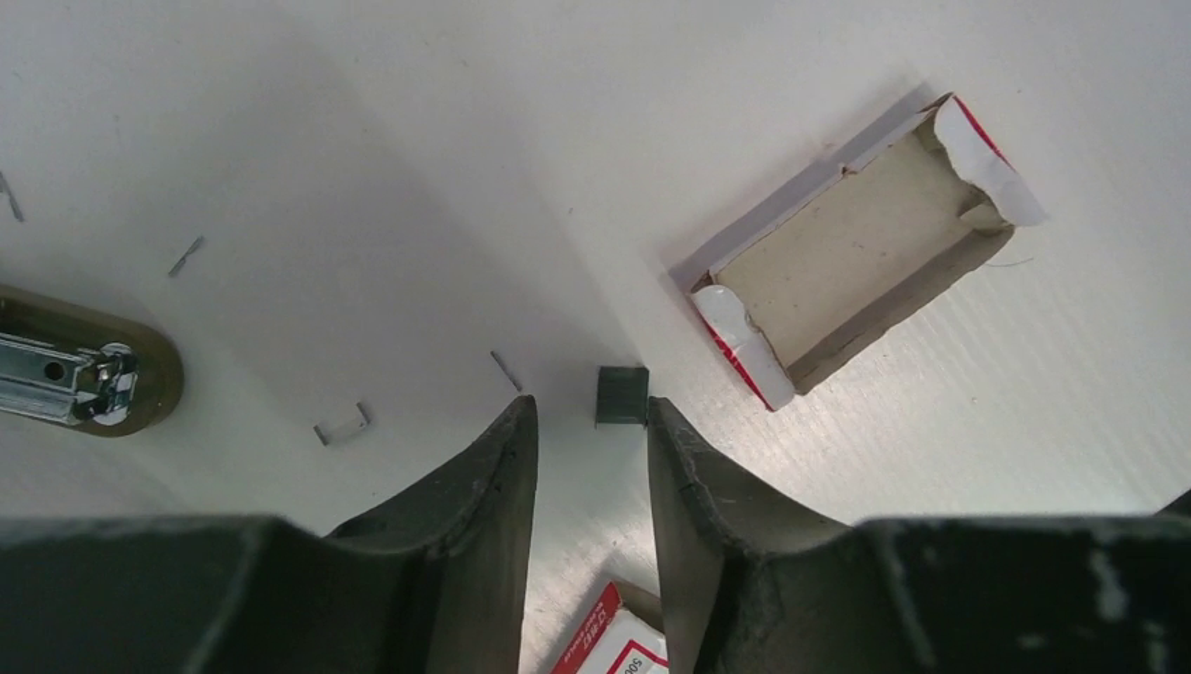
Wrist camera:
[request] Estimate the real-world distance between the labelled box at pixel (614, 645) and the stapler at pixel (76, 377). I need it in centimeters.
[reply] 13.7 cm
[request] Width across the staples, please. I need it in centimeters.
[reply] 1.3 cm
